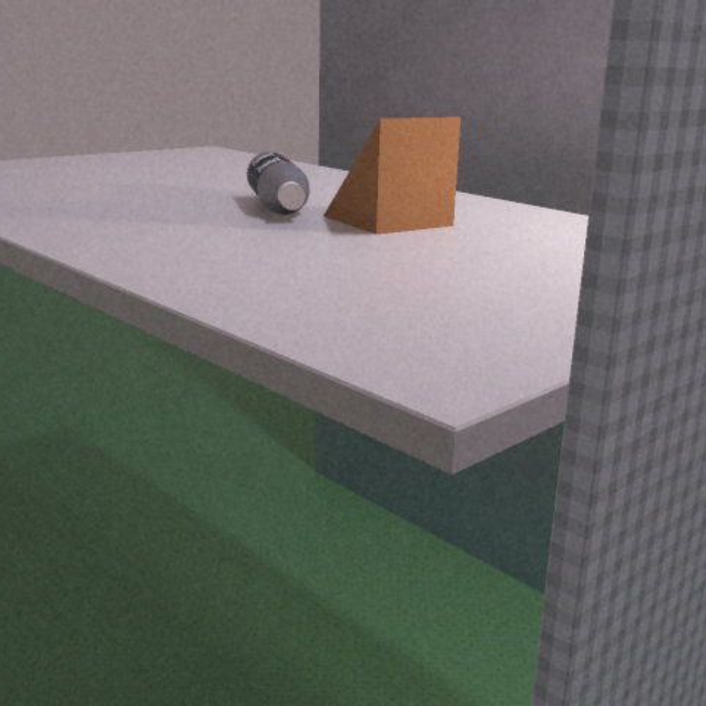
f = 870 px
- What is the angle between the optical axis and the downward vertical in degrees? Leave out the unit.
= 70
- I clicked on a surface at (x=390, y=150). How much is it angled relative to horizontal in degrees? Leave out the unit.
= 90
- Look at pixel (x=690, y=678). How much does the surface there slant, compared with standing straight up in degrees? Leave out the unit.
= 0
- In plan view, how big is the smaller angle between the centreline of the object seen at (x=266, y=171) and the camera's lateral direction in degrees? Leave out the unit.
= 76
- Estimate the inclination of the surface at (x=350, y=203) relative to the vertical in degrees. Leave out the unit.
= 0
